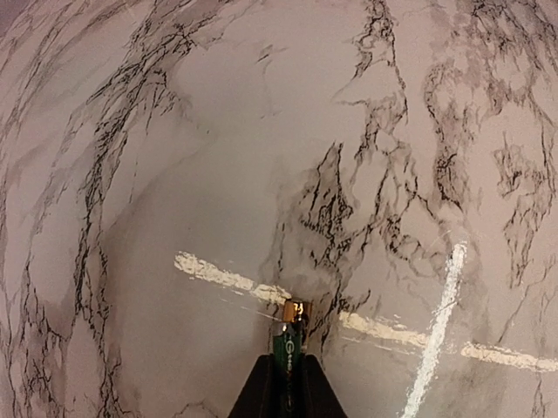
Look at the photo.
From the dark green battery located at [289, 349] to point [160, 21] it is 0.211 m.
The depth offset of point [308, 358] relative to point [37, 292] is -0.034 m.
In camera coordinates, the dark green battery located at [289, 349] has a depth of 0.088 m.
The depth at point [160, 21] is 0.161 m.
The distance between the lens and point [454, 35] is 0.135 m.
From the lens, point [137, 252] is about 0.119 m away.
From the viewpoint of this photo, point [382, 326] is 0.102 m away.
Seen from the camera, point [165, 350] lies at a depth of 0.107 m.
